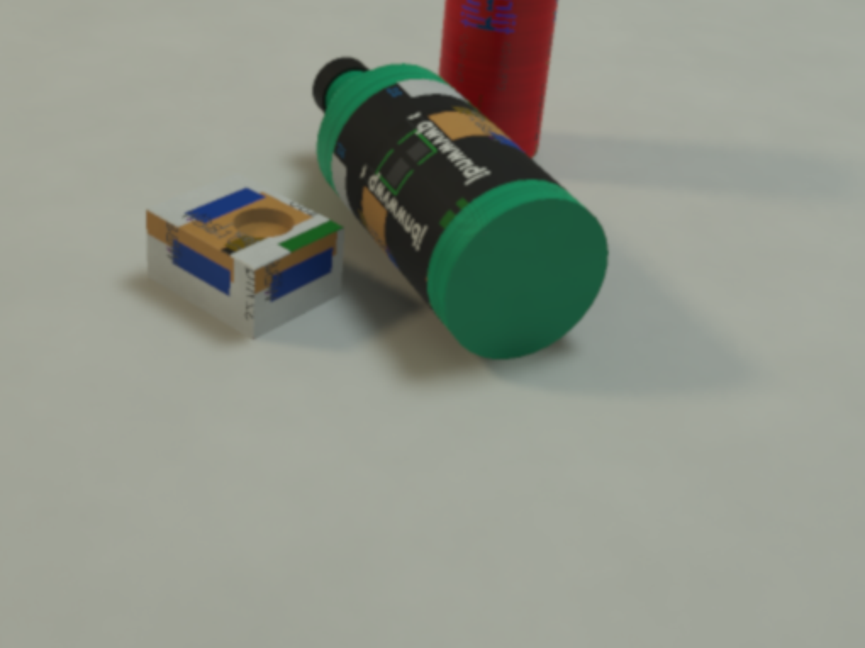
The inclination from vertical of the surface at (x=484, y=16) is 0°.
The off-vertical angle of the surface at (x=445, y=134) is 76°.
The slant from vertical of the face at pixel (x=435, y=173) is 52°.
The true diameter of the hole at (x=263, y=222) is 2.4 centimetres.
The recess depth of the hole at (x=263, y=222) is 0.7 centimetres.
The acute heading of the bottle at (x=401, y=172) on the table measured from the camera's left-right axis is 65°.
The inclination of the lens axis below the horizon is 33°.
